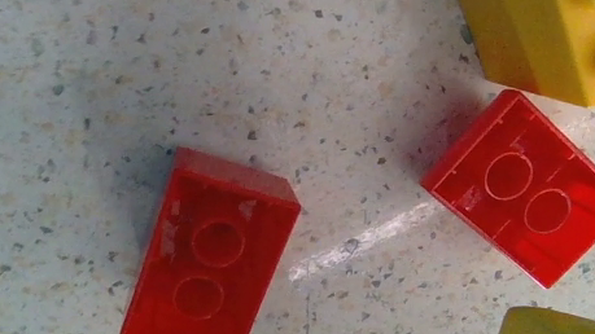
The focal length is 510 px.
[request] Find the depth of the small red plastic toy brick at (513, 176). Roughly is fine.
[reply] 0.13 meters
[request] What gripper opening do I need for the small red plastic toy brick at (513, 176)? Roughly is fine.
[reply] 0.03 meters
